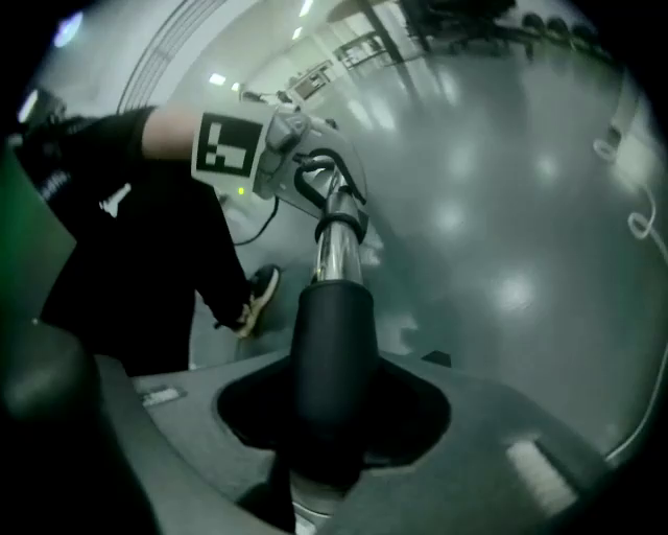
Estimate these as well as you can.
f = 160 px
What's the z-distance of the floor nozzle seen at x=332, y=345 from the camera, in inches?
about 3.2 in
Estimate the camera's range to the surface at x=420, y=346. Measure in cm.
about 22.9 cm
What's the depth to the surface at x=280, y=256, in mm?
about 567 mm
